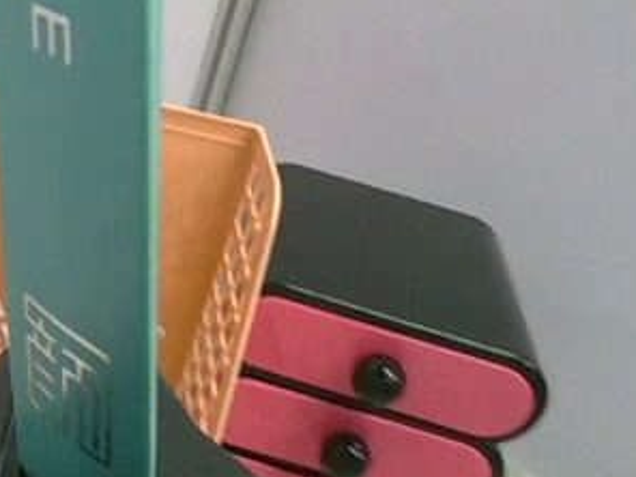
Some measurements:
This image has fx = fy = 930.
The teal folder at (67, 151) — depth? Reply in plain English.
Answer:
The depth of the teal folder at (67, 151) is 75 mm.
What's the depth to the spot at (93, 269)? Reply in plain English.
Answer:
Measured from the camera, the spot at (93, 269) is 79 mm away.
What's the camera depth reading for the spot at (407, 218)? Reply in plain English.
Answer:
Judging by eye, the spot at (407, 218) is 682 mm from the camera.
